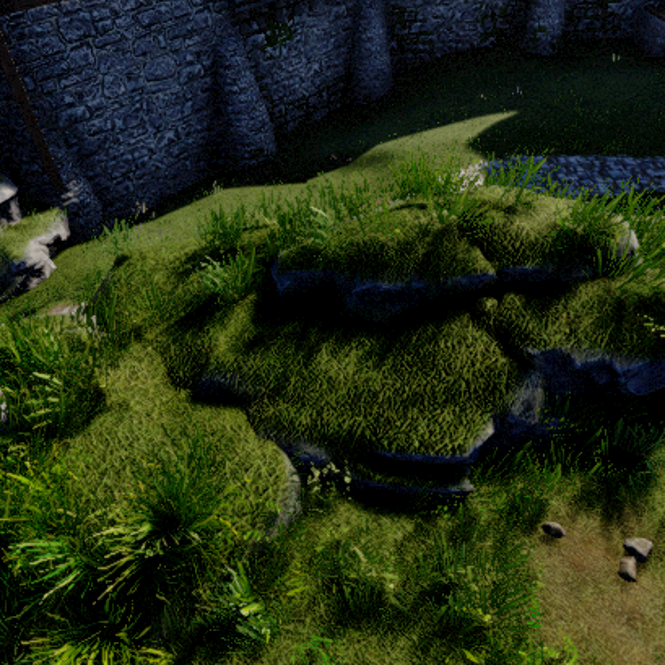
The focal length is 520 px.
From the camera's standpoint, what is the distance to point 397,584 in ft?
16.2

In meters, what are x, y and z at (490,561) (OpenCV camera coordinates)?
(1.42, 2.09, 5.07)

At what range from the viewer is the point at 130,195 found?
2025 cm

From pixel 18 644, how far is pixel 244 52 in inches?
843

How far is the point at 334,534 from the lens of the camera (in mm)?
5167

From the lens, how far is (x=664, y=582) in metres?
4.98

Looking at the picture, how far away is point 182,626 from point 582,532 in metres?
3.79

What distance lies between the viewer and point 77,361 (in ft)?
18.0

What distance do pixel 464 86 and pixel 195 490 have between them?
2401cm

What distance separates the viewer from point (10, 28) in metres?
14.3

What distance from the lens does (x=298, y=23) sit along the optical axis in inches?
866

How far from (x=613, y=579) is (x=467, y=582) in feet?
4.22

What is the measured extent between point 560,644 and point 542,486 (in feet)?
4.60

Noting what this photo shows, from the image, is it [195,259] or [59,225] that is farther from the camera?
[59,225]

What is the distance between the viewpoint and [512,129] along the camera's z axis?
64.9 feet

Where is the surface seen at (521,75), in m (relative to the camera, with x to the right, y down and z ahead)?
(8.55, -11.86, 23.90)

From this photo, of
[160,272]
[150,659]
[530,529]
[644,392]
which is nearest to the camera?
[150,659]

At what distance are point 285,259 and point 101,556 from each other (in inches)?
142

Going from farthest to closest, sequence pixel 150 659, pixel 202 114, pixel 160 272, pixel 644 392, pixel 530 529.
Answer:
pixel 202 114
pixel 160 272
pixel 644 392
pixel 530 529
pixel 150 659

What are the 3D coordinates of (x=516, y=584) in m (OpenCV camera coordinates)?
(1.50, 2.07, 4.61)

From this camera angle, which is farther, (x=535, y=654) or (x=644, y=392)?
(x=644, y=392)

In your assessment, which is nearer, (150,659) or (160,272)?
(150,659)

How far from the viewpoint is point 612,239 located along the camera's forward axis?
600 centimetres
